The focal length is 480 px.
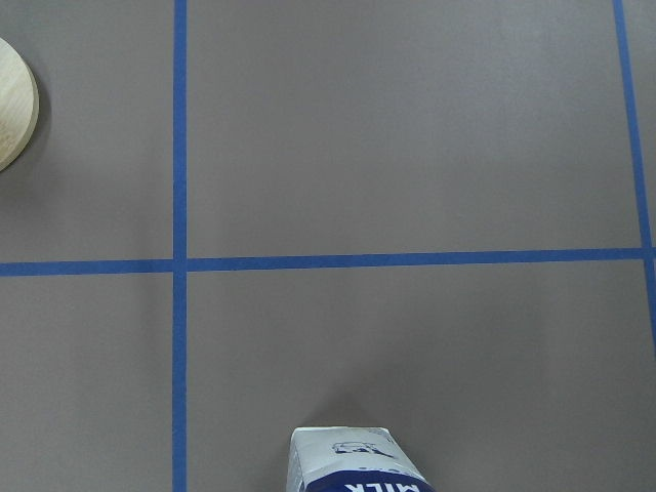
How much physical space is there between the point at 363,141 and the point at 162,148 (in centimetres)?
16.4

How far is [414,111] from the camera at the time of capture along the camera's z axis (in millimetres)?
412

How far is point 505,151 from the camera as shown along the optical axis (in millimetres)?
418

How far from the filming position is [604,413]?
40.0 centimetres

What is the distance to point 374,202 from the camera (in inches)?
15.66

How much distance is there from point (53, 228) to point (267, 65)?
0.701 ft

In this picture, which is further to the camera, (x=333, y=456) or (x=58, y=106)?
(x=58, y=106)

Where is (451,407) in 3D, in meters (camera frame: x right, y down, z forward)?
(0.099, 0.128, 0.385)

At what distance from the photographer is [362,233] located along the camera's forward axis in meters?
0.393

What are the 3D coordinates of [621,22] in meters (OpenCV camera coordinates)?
(0.277, -0.215, 0.448)

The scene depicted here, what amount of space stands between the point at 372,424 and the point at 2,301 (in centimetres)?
29.5

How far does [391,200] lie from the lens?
1.312 ft

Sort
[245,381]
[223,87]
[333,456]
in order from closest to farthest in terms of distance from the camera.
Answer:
[333,456] → [245,381] → [223,87]

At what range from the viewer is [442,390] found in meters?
0.386

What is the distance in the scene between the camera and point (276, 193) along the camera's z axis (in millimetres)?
389

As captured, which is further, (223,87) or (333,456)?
(223,87)

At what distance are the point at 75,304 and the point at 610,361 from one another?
0.437 meters

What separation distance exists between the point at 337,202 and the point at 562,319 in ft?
0.706

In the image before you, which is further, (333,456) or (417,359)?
(417,359)

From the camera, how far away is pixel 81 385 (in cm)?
35.3

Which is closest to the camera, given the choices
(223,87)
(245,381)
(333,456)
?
(333,456)

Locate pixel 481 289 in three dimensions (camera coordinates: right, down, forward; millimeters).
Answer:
(128, 34, 400)

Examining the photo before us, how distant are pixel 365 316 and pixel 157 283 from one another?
16.5cm
